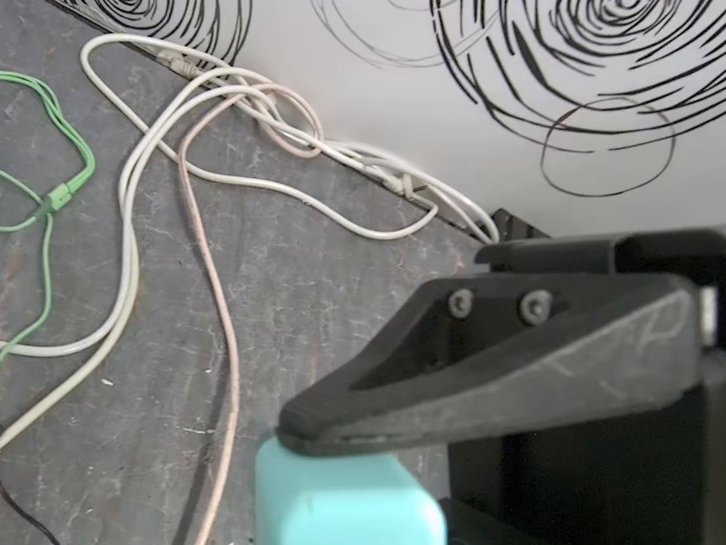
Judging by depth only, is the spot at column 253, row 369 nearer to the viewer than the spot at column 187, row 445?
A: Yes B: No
B: No
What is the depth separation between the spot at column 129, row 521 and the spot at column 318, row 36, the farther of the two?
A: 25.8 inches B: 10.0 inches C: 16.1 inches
B: 10.0 inches
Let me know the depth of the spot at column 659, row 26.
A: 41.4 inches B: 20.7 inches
B: 20.7 inches
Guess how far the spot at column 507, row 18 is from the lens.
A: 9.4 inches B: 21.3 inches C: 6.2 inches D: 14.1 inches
B: 21.3 inches
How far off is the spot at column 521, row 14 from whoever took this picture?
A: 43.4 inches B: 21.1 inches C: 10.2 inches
B: 21.1 inches
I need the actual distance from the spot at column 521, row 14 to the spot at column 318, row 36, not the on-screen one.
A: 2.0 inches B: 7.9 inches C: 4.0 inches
B: 7.9 inches
